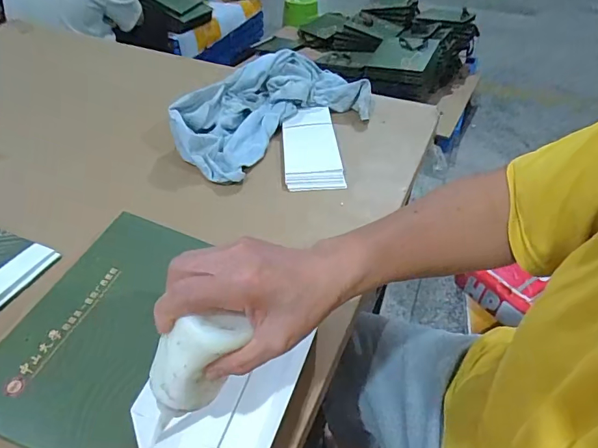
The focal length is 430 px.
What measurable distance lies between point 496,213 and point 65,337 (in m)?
0.419

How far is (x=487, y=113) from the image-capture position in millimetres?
2232

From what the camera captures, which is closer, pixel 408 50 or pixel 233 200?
pixel 233 200

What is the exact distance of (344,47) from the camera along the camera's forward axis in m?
2.096

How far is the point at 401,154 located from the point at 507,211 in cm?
40.3

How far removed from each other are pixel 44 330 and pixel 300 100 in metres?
0.556

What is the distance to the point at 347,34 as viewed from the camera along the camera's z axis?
213.8 cm

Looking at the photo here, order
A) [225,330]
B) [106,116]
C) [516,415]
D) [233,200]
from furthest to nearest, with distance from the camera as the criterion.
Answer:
[106,116] → [233,200] → [225,330] → [516,415]

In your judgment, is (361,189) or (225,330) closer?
(225,330)

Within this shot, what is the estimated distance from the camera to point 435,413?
0.460 metres

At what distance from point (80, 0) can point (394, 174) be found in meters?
1.409

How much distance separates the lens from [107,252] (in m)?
0.492

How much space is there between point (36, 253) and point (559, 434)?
56.0cm

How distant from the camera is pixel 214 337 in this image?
27.5 centimetres

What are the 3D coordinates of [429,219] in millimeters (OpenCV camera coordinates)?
(105, -3, 348)

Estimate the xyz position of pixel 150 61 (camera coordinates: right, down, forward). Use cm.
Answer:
(-37.6, -41.2, 108.3)

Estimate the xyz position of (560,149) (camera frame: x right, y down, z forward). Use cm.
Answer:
(19.2, -5.5, 32.3)

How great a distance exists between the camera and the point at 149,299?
476mm

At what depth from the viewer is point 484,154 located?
201.9 cm

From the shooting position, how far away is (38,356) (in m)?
0.404

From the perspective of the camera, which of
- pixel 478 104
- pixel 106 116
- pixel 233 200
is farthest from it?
pixel 478 104

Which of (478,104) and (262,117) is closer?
(262,117)

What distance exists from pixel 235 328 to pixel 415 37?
198.4 cm
